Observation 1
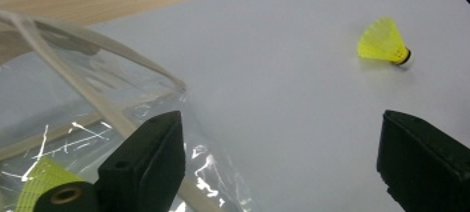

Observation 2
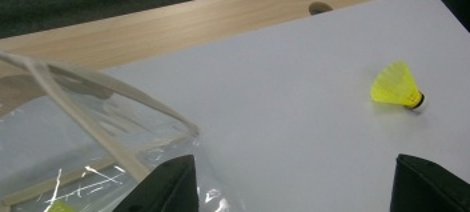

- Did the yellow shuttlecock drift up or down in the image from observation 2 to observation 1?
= up
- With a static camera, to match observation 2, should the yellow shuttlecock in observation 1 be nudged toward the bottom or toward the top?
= toward the bottom
